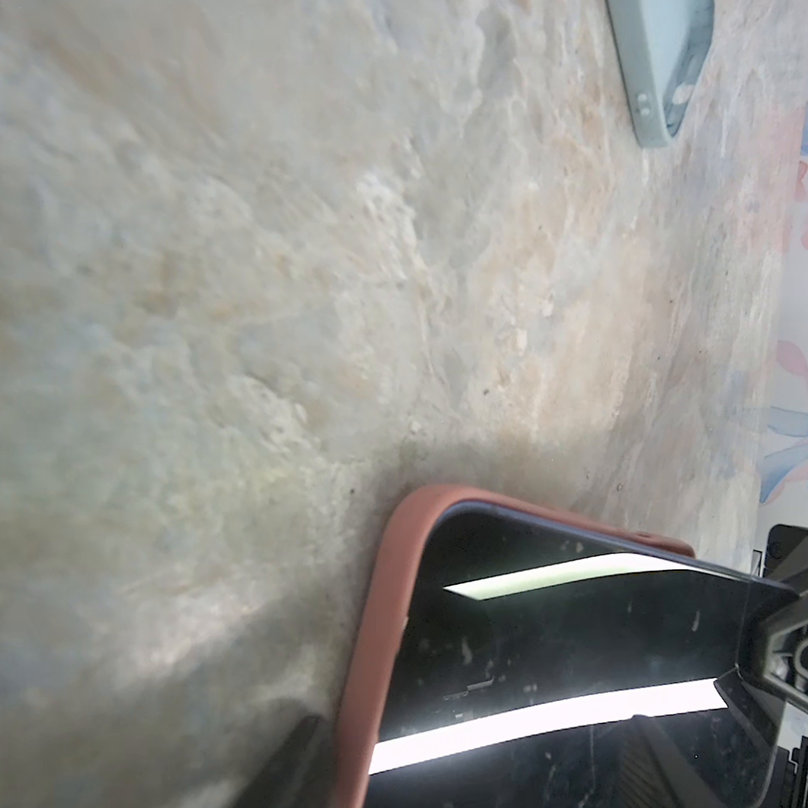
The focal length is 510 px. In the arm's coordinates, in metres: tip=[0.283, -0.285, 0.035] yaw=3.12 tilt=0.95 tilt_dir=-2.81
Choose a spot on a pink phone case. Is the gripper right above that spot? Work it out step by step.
Pink phone case: pixel (395, 568)
Going straight down, the gripper lands at: (429, 720)
Error right in the image ≈ -0.002 m
Error up in the image ≈ 0.028 m
Image right, in the arm's axes = (cos(yaw), sin(yaw)) = (cos(3.12), sin(3.12)) = (-1.000, 0.022)
Image up, in the arm's axes = (-sin(yaw), cos(yaw)) = (-0.022, -1.000)
Move = error right × image right + error up × image up = -0.002 × (-1.000, 0.022) + 0.028 × (-0.022, -1.000) = (0.001, -0.028) m
Goal = tip + move = (0.283, -0.285) + (0.001, -0.028) = (0.284, -0.313) m
Distance to move = √(0.001² + (-0.028)²) = 0.028 m
Lined up (within 0.02 m)? 0.028 ≥ 0.02, so no
